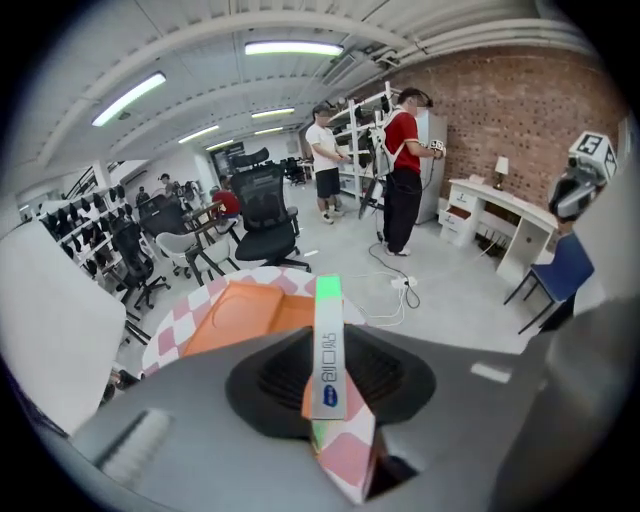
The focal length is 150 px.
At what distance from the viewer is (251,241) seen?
122.4 centimetres

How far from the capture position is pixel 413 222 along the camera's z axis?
125.3 cm

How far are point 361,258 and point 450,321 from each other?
97.8 cm

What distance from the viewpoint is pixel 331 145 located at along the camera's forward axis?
1.735 m

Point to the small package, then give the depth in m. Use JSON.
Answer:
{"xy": [327, 345], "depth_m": 0.106}

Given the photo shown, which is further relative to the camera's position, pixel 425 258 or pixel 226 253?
pixel 425 258

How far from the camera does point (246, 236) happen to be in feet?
4.293

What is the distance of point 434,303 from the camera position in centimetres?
97.3

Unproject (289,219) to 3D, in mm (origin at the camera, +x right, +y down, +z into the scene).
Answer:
(-298, -319, 1345)

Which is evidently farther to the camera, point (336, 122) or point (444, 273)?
point (336, 122)

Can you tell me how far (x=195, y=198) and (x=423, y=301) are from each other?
646.8 centimetres

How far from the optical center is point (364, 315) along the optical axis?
1018 millimetres

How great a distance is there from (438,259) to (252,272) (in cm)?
168.4

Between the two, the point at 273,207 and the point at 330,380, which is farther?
the point at 273,207

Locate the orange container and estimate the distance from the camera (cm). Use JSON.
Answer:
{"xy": [240, 316], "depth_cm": 24.4}

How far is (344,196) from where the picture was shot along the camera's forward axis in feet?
11.227

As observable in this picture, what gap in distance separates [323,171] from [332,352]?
215.0 cm

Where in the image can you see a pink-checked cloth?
(180,336)

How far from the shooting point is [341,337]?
107mm

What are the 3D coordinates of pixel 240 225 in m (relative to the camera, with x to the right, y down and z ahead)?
(-1.654, -0.584, 2.813)
